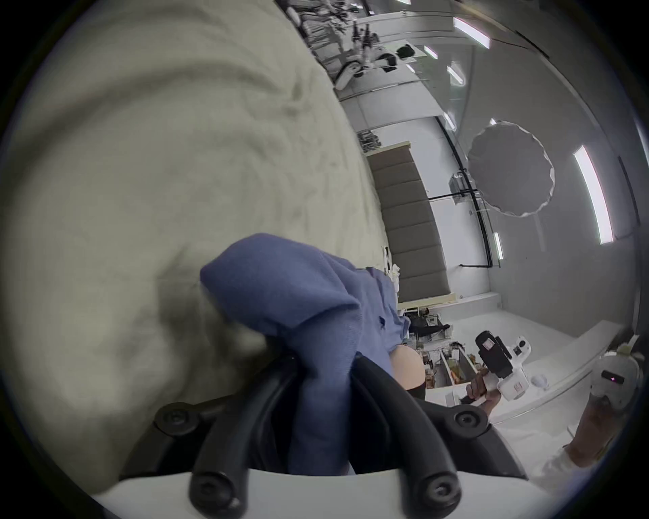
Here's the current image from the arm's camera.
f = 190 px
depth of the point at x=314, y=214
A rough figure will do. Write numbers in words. twenty centimetres
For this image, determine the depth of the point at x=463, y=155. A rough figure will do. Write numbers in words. five hundred fifty-seven centimetres
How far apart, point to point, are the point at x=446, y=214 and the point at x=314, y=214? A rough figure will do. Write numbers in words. seven hundred seventy-four centimetres
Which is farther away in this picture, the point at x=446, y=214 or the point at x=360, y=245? the point at x=446, y=214
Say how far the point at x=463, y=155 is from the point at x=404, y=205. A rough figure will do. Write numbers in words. seven hundred sixty-five centimetres
